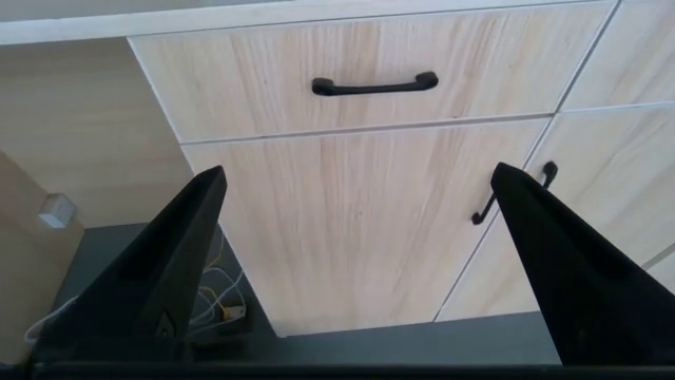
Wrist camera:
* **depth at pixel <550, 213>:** 4 inches
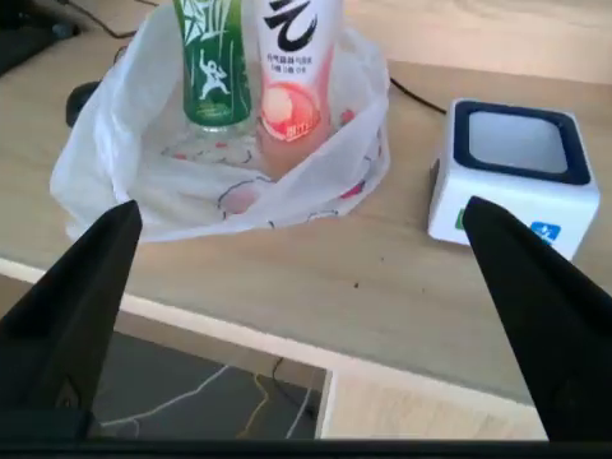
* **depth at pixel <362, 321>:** 11 inches
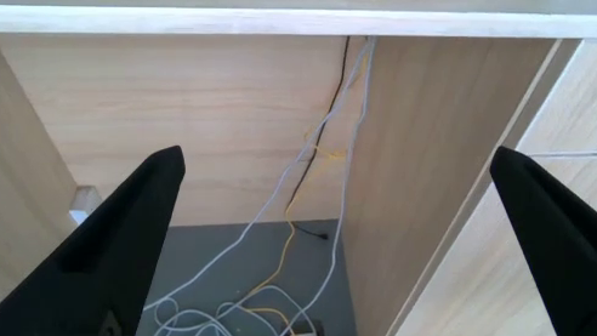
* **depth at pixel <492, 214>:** 19 inches
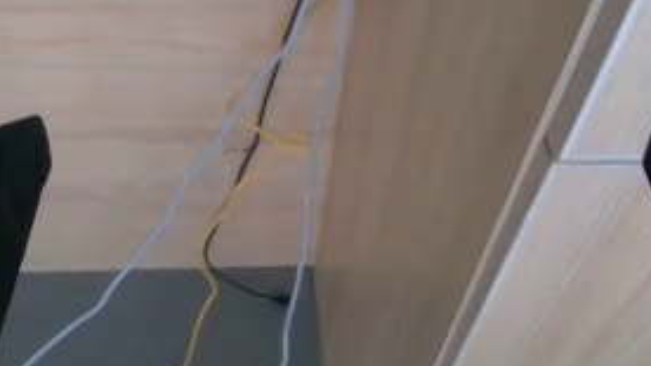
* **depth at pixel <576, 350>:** 21 inches
